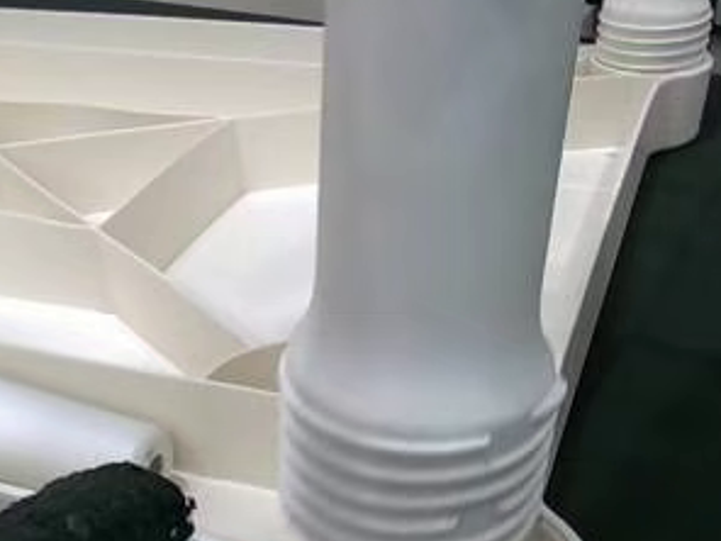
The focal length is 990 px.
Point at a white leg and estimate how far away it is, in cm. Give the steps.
Pixel: (420, 381)
Edges: (322, 192), (550, 210)
Apparent span = √((550 - 322)² + (210 - 192)²) = 229 px
Real span ≈ 3.5 cm
Depth = focal length · real span / apparent span = 990 · 3.5 / 229 = 15.1 cm
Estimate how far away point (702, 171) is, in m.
0.472
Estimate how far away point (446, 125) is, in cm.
13.5
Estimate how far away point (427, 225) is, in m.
0.144
